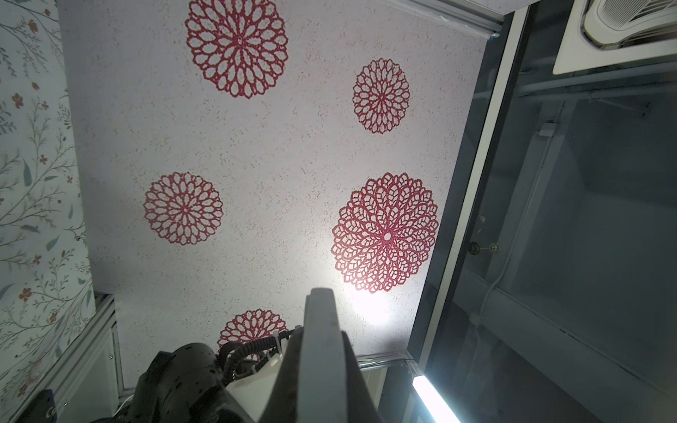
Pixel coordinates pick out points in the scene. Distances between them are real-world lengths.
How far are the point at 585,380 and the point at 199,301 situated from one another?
240.2 cm

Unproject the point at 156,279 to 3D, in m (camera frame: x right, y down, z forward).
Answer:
(-0.407, 0.165, 0.599)

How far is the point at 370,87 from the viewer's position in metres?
0.62

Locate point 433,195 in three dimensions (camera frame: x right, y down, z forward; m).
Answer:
(0.374, -0.043, 0.770)

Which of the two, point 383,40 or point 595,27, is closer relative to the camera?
point 383,40

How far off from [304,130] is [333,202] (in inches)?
7.88

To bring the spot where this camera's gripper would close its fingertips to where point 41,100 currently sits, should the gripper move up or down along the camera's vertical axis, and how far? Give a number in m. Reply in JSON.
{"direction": "up", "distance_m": 0.204}

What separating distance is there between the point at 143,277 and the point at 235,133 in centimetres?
40.6

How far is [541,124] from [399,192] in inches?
76.54

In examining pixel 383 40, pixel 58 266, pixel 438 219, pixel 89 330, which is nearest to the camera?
pixel 58 266

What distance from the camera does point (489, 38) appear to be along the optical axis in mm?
672

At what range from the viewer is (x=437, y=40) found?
2.075ft

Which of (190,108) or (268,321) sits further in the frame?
(268,321)

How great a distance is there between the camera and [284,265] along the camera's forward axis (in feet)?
2.26

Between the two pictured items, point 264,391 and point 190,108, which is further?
point 190,108

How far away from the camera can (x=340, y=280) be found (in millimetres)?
759

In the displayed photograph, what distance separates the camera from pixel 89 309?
48.6 cm

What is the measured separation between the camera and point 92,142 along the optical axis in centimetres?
48.9

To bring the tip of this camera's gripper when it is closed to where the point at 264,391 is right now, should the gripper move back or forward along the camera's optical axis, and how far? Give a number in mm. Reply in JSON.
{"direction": "forward", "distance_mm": 123}

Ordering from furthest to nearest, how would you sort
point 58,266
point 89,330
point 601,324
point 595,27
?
point 601,324
point 595,27
point 89,330
point 58,266

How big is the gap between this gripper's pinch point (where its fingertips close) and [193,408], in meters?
0.14

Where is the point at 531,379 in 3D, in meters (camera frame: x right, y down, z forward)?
(1.688, 1.251, 1.875)

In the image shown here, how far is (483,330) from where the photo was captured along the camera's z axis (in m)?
2.27

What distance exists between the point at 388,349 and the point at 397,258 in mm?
368

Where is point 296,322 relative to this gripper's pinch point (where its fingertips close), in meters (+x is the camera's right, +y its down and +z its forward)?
(-0.071, 0.283, 0.660)

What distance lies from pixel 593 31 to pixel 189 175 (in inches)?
83.41

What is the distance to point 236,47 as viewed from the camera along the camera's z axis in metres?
0.51
